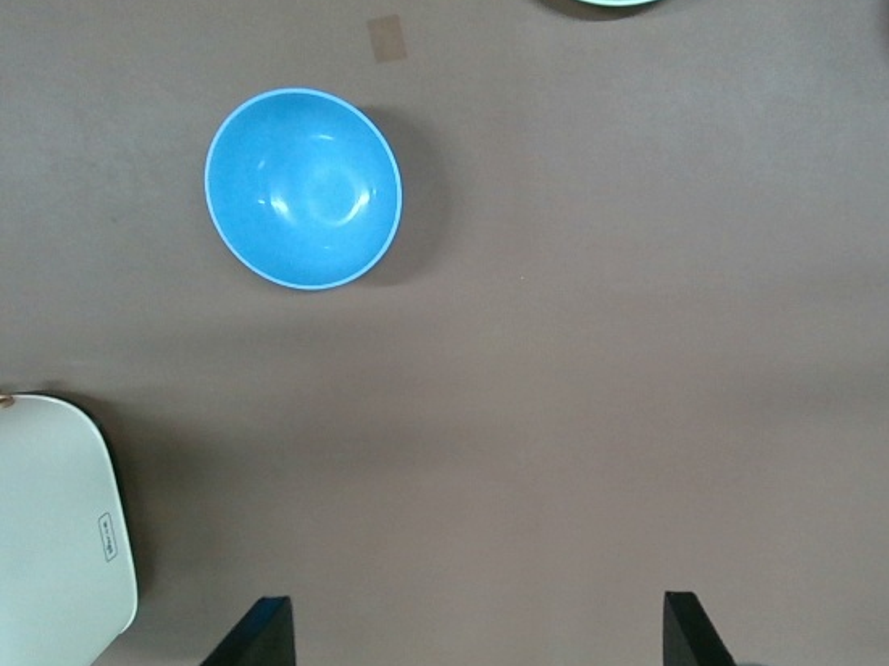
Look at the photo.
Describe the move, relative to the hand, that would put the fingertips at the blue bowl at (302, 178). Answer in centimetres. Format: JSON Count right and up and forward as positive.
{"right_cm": -15.3, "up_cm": 17.8, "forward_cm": 31.6}

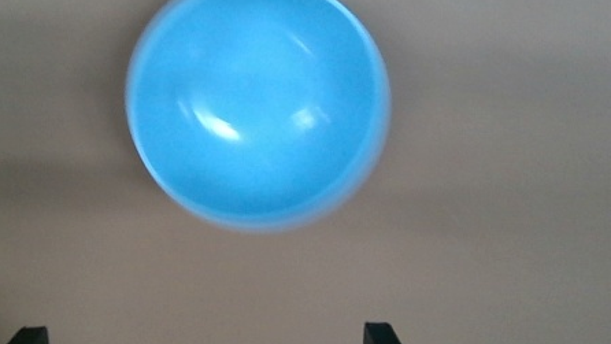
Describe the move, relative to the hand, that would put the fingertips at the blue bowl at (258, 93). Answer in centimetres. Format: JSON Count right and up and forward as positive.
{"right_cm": 1.9, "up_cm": 7.3, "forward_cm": 16.0}

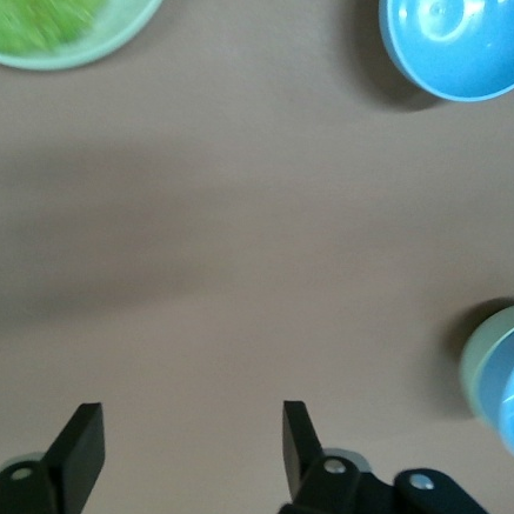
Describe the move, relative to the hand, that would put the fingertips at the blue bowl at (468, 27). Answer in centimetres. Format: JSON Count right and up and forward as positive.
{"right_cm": 19.7, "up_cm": 21.4, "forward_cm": 19.8}

